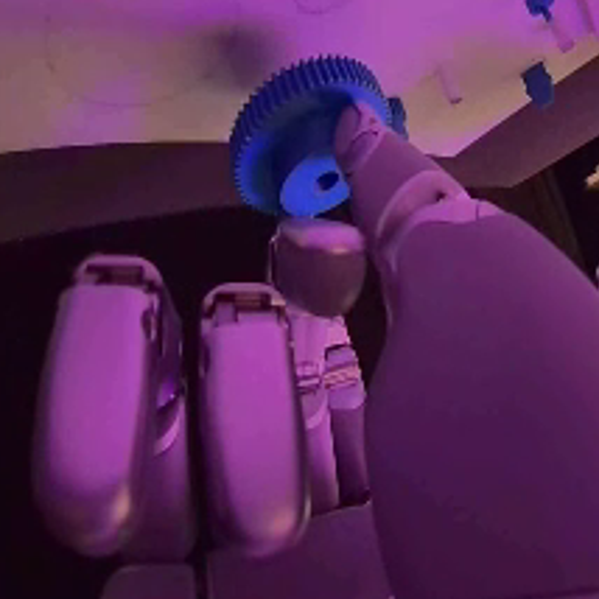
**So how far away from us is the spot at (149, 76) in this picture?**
Somewhere near 4.9 inches.

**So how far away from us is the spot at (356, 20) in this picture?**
Somewhere near 5.3 inches.

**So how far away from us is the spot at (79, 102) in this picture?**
Somewhere near 4.7 inches.

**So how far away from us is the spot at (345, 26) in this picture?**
Somewhere near 5.4 inches.

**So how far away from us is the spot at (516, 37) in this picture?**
Somewhere near 6.7 inches.

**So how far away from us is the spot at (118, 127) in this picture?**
Somewhere near 5.6 inches.

